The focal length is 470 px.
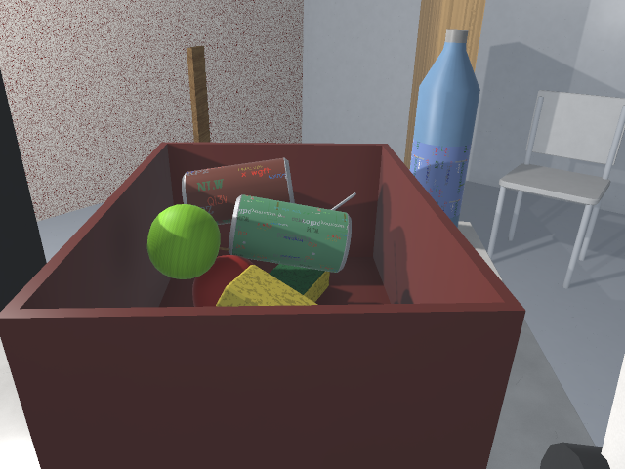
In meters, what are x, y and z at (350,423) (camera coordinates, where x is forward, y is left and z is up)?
(0.308, -0.024, -0.123)

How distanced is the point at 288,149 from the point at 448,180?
0.26 meters

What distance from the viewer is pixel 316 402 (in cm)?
29.8

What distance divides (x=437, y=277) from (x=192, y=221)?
22.1 centimetres

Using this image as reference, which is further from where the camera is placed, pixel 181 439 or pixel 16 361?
pixel 181 439

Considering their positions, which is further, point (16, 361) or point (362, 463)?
point (362, 463)

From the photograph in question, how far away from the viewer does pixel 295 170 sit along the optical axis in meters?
0.64

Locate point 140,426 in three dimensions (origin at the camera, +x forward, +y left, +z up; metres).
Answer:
(0.298, 0.108, -0.121)

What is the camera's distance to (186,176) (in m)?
0.53

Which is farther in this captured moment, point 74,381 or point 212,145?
point 212,145

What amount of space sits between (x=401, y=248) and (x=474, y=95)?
288 mm

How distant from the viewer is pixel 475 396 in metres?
0.30

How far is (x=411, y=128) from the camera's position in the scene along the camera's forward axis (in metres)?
2.65

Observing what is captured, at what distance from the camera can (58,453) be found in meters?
0.30

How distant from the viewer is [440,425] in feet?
1.03

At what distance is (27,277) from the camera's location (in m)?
0.91

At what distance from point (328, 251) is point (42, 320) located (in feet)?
0.91
